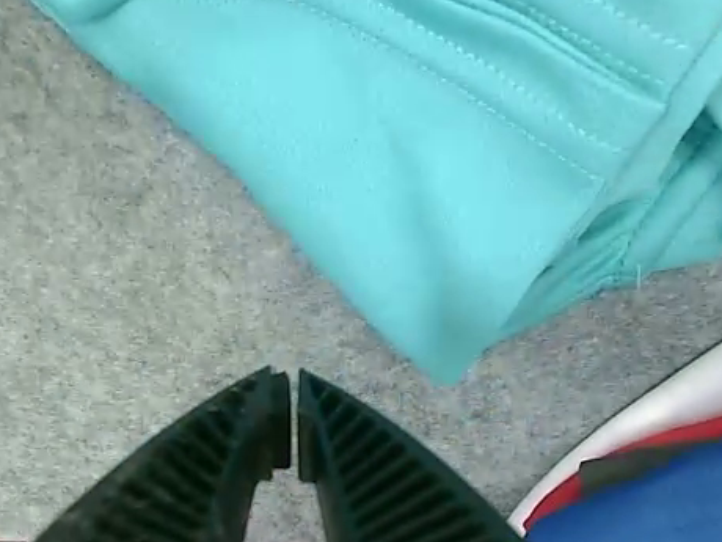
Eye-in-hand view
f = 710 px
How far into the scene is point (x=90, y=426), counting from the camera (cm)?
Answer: The depth is 22.2 cm.
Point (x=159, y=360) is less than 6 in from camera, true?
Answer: Nope
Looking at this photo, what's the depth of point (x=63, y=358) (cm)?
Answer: Close to 21.0 cm.
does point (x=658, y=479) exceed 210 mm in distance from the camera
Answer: Nope
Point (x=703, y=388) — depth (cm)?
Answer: Roughly 19.7 cm from the viewpoint.
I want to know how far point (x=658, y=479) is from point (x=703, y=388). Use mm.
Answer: About 47 mm, straight-line.
